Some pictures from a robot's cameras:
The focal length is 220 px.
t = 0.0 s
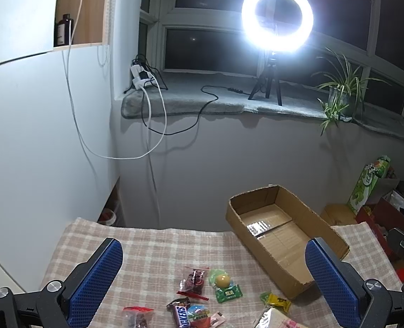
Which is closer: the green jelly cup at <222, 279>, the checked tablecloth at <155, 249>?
green jelly cup
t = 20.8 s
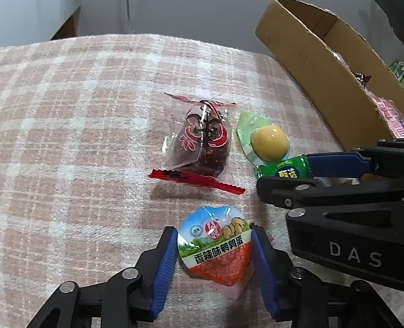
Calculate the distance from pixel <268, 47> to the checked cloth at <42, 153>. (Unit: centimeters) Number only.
25.7
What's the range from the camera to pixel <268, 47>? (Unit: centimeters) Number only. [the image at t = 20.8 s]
22.8
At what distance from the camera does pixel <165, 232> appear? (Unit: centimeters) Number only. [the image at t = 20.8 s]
11.0
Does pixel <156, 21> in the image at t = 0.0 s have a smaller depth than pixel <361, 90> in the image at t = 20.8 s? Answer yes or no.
No.
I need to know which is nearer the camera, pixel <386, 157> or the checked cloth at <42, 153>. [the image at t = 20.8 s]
pixel <386, 157>
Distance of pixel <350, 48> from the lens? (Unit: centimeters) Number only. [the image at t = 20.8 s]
25.0
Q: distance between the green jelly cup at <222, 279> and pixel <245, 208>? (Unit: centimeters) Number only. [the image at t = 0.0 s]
21.0
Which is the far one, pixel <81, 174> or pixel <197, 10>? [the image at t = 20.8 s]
pixel <197, 10>
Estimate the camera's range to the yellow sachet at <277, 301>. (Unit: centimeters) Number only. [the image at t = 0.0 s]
31.2
